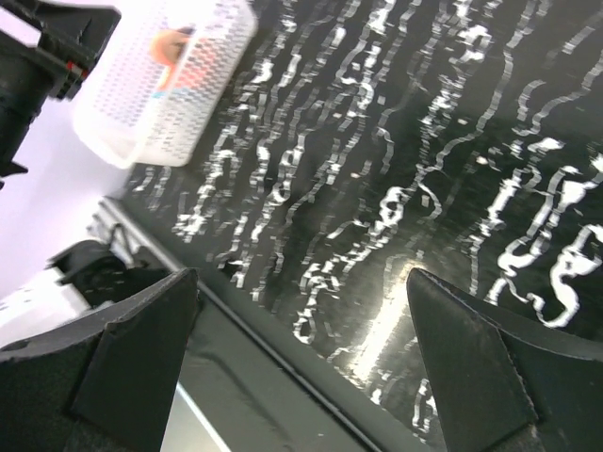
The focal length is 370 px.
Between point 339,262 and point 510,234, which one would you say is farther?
point 339,262

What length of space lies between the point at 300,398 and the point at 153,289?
33.3 centimetres

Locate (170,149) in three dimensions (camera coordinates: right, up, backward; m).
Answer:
(-0.216, 0.129, -0.586)

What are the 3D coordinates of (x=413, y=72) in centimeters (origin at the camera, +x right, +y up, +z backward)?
(12.3, 18.0, -42.0)

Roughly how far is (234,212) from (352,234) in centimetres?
19.7

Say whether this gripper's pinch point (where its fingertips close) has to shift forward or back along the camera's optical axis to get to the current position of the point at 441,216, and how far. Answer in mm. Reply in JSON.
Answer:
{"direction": "forward", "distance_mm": 215}

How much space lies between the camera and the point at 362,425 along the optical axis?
0.364 m

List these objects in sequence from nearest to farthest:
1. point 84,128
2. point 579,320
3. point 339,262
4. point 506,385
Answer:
point 506,385, point 579,320, point 339,262, point 84,128

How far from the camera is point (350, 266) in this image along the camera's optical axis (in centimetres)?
40.8

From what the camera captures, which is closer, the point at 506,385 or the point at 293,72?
the point at 506,385

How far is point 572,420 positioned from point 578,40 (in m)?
0.396

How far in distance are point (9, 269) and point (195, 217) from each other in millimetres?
429

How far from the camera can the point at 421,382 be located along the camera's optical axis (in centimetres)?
33.9

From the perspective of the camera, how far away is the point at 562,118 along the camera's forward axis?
1.062ft

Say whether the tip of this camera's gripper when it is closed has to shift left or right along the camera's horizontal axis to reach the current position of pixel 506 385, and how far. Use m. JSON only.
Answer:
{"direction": "right", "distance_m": 0.044}

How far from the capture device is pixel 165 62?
653 millimetres

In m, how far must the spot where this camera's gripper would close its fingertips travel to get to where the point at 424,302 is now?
0.048

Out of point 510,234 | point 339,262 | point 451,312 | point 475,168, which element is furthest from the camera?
point 339,262

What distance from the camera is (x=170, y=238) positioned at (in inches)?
23.79

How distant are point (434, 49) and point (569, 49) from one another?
0.129 meters

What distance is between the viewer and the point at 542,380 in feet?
0.215

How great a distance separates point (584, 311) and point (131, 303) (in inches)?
12.80

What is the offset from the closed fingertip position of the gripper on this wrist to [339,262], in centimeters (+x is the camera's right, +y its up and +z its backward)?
(4.0, -1.7, -26.7)

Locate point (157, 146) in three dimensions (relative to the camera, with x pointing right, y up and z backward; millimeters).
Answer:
(-227, 129, -566)

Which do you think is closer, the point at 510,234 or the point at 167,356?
the point at 167,356

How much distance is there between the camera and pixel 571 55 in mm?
332

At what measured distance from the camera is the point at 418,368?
34.4 centimetres
